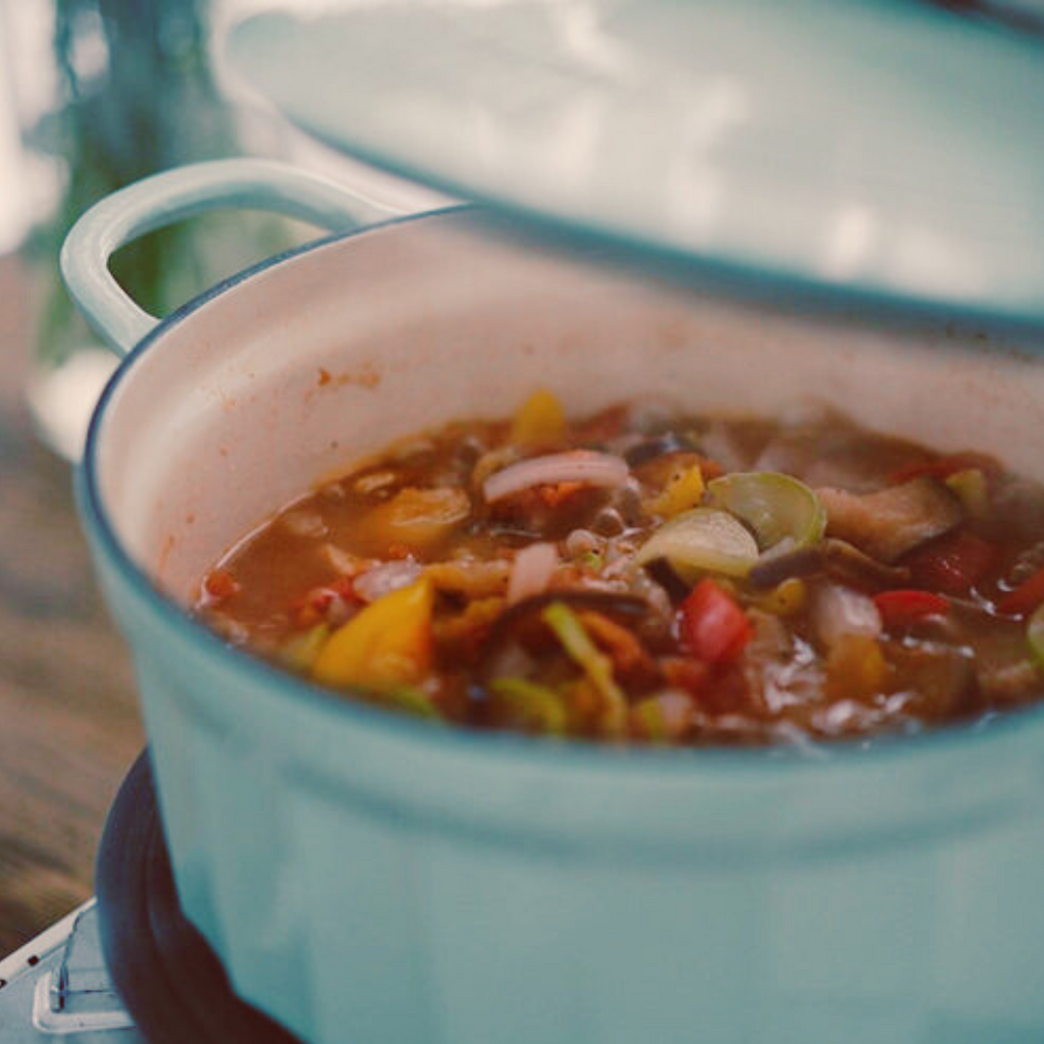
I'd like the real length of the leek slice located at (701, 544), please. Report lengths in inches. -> About 1.1 inches.
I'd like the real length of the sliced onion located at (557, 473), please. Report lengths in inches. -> About 1.4 inches.
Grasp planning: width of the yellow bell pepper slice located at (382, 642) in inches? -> About 0.8 inches.
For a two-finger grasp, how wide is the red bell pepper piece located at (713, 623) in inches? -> About 0.6 inches.
